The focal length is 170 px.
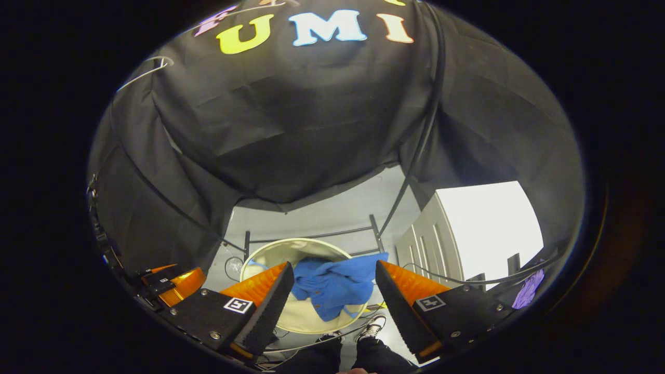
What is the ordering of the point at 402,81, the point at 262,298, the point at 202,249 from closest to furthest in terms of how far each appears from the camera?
1. the point at 262,298
2. the point at 402,81
3. the point at 202,249

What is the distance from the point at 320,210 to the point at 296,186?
0.824ft

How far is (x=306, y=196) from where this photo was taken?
3.987 ft

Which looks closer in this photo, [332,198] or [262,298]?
[262,298]

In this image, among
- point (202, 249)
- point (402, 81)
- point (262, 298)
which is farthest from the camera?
point (202, 249)

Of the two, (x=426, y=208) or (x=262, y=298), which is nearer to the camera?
(x=262, y=298)

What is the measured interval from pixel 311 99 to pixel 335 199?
2.587ft

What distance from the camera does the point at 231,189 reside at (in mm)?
989

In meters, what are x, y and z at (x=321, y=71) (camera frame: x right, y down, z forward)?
(-0.057, -0.630, 0.576)

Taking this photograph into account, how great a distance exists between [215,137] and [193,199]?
56.0 centimetres

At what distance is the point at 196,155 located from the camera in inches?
27.45

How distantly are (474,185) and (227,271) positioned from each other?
1761mm

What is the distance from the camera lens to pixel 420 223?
1.787ft

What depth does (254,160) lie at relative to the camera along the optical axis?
0.85 m

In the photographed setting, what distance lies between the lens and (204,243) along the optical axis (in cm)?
95.3

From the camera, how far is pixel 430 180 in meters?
1.04

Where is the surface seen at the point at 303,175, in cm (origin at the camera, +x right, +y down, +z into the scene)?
(-19.6, -11.6, 104.9)

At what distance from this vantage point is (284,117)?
719 millimetres

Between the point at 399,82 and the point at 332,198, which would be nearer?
the point at 399,82

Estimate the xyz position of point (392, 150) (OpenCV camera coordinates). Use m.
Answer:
(0.432, -0.342, 1.139)

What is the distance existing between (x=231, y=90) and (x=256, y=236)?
1039 millimetres

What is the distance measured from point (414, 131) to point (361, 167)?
492 mm

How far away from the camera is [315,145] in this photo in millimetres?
893
